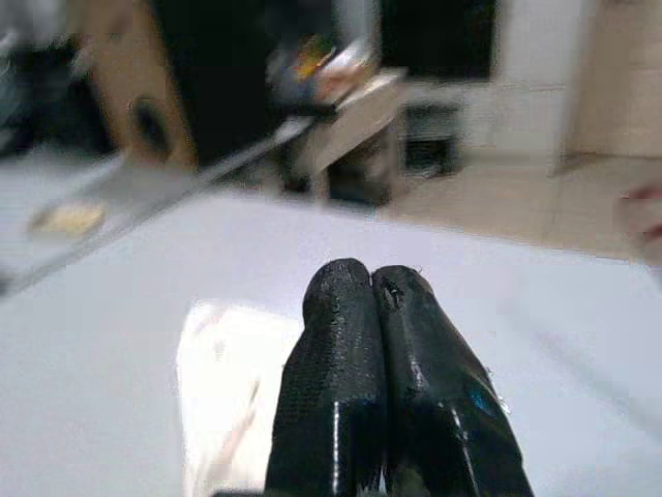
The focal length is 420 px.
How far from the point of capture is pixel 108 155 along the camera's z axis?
912 millimetres

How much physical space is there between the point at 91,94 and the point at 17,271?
0.444 meters

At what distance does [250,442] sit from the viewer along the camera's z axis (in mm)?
308

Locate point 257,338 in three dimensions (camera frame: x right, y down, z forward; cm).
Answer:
(-7.5, 8.4, 39.7)

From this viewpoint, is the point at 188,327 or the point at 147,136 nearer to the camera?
the point at 188,327

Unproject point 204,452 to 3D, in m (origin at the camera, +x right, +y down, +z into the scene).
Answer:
(-0.095, 0.147, 0.304)

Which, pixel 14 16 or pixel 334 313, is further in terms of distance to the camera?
pixel 14 16

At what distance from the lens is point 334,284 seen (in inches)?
3.18

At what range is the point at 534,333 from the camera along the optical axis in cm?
39.2

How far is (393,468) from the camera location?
63 mm

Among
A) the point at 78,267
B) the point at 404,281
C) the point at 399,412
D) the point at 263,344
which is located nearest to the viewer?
the point at 399,412

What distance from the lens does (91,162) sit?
92.9 cm

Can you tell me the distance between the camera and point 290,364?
66 mm

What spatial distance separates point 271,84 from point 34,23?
1.574 feet

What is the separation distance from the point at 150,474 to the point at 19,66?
96.1 centimetres

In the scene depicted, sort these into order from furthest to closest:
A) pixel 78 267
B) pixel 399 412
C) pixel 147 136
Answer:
pixel 147 136
pixel 78 267
pixel 399 412

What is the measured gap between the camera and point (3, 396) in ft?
1.272

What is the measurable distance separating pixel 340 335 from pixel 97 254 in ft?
2.039

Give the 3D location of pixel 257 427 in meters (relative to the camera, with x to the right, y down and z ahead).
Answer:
(-0.060, 0.134, 0.316)

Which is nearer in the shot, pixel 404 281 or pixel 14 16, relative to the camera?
pixel 404 281

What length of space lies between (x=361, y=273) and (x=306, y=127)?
951 millimetres

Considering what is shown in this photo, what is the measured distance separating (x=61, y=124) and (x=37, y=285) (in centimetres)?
51.7

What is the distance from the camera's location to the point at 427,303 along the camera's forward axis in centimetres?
7.5
